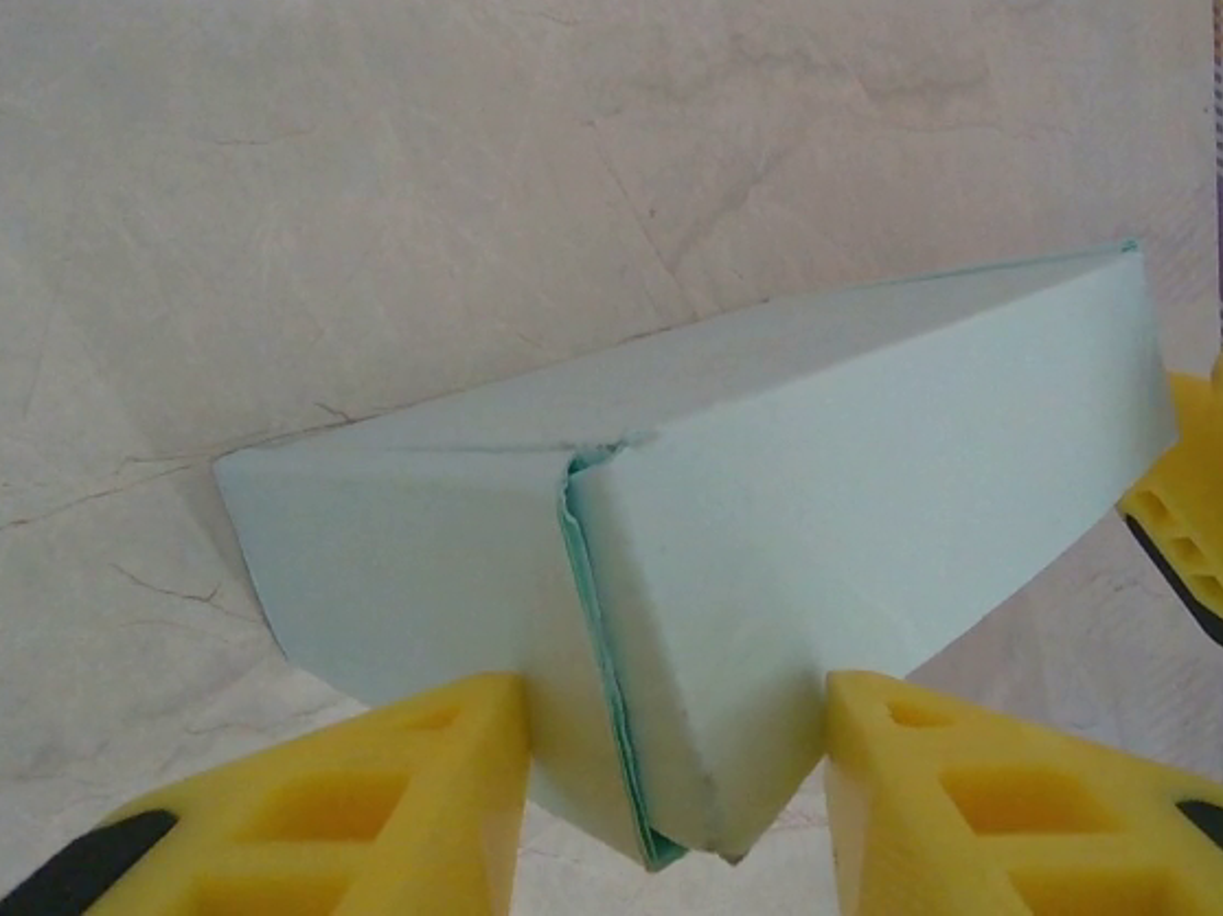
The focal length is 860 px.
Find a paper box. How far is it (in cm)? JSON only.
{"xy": [691, 520], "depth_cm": 8.5}
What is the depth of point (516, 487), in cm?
8.3
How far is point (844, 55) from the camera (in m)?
0.279
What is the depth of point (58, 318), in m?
0.134
